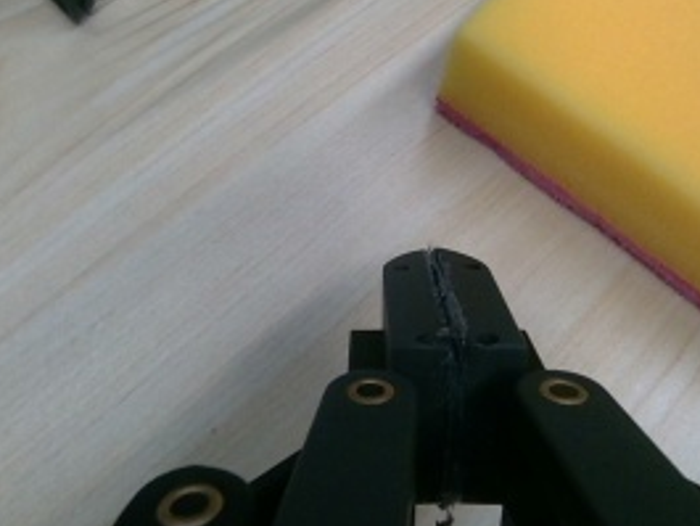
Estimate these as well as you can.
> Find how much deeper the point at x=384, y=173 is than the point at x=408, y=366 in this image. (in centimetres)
Just about 7 centimeters.
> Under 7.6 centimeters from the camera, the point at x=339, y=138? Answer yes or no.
no
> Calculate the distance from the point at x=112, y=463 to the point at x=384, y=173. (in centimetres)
Best guess: 9 centimeters.
